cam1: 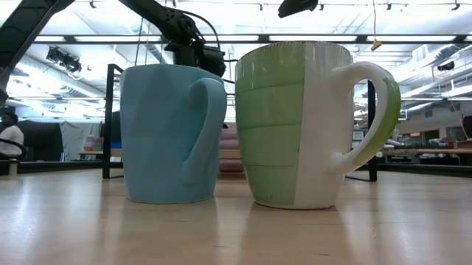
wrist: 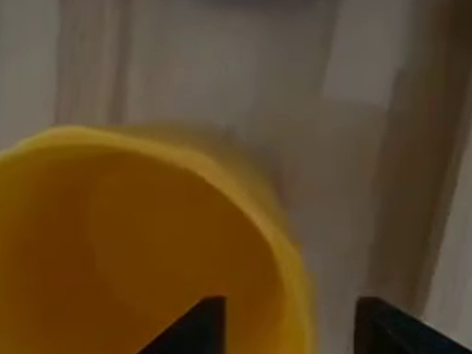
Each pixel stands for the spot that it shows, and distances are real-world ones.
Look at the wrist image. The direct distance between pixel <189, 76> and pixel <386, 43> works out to 5.8 centimetres.
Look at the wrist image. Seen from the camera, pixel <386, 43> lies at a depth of 17.4 centimetres.
